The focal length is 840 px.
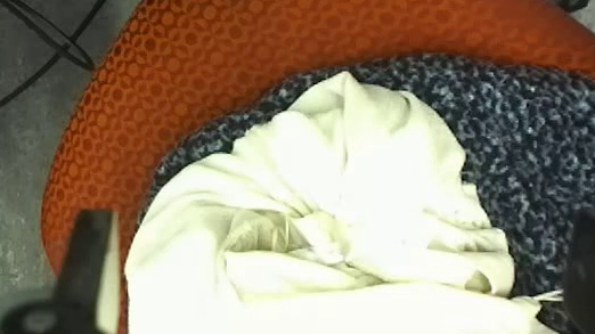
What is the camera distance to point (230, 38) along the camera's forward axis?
2.403 feet

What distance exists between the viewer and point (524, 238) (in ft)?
2.14

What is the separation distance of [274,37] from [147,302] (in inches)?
9.87

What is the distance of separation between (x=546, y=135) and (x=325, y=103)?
164mm

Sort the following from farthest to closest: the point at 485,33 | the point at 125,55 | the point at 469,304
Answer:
the point at 125,55
the point at 485,33
the point at 469,304

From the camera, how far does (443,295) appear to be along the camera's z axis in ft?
1.99

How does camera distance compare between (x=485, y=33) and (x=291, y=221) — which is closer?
(x=291, y=221)

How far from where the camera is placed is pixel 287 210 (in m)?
0.63

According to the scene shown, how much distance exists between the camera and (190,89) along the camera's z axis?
0.75 metres

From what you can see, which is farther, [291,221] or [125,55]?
[125,55]

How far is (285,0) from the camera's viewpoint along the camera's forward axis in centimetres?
71.4

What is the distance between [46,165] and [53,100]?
11.1cm

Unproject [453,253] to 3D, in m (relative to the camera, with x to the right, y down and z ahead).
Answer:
(0.106, 0.060, 0.607)

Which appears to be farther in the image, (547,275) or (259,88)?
(259,88)

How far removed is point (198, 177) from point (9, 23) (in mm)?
734

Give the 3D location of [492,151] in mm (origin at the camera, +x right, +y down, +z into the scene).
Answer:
(142, -13, 645)

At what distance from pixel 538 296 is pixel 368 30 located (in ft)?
0.80

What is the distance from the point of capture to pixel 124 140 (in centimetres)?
77.4

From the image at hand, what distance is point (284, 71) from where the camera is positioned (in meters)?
0.73

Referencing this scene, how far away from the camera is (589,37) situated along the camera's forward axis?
71.2 centimetres

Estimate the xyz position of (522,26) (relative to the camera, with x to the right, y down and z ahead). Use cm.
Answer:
(17.4, -11.1, 68.8)

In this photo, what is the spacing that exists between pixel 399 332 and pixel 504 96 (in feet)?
0.64

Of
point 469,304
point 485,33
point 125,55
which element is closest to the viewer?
point 469,304
